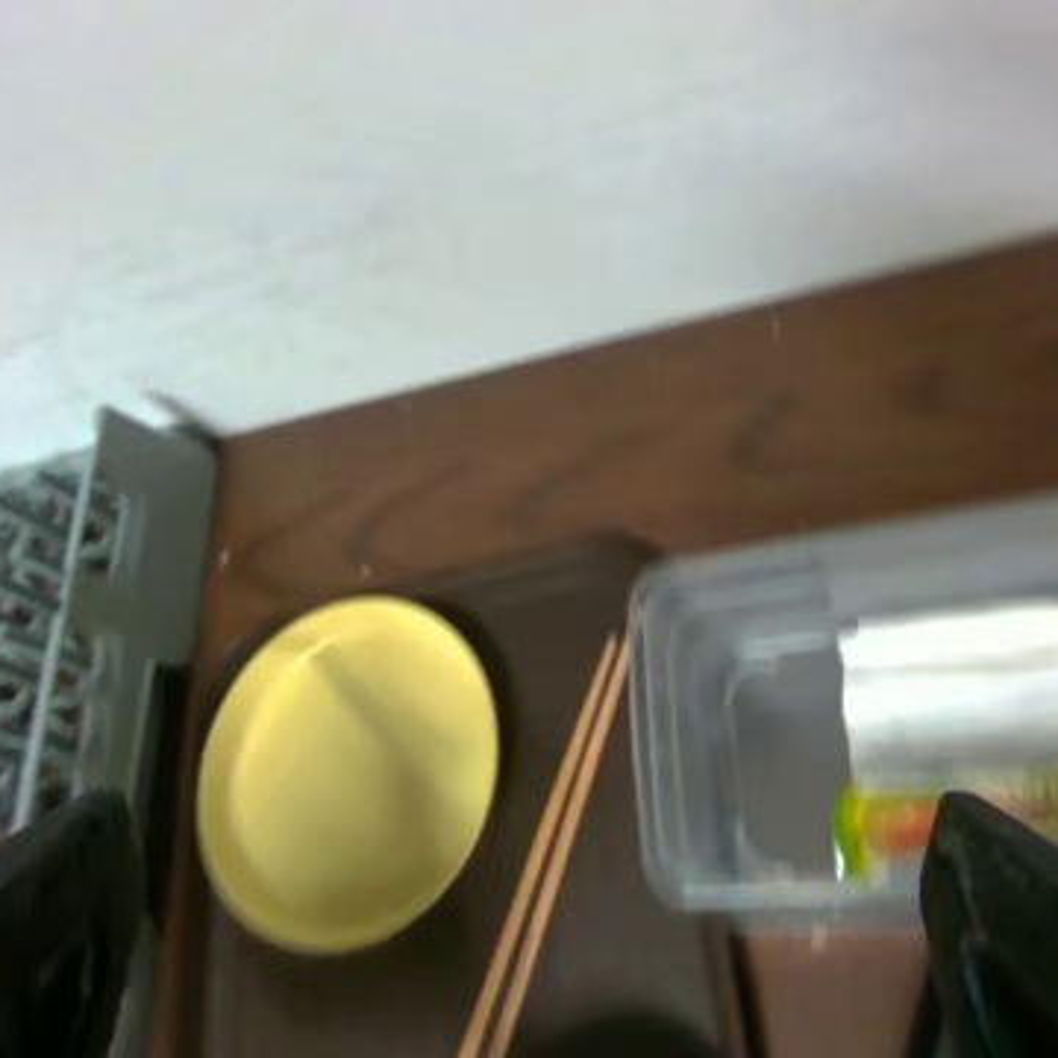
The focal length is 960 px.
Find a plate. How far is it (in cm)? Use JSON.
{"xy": [348, 750], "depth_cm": 53.3}
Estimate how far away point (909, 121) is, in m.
0.43
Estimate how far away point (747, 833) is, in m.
0.43
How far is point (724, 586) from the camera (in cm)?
42.3
